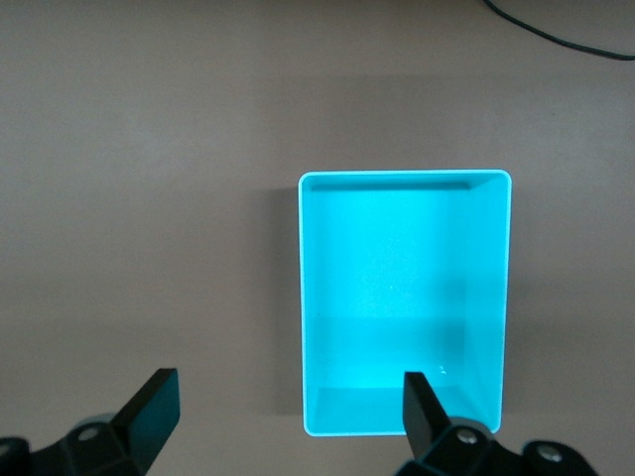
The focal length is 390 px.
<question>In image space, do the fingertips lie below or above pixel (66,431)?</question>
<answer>above</answer>
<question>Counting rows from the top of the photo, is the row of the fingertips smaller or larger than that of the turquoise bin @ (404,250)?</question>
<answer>larger</answer>
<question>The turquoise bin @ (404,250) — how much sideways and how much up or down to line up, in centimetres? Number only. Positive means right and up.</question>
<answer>[+13.3, +0.1]</answer>
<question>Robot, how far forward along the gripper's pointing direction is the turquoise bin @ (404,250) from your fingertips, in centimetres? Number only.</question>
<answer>37.8</answer>
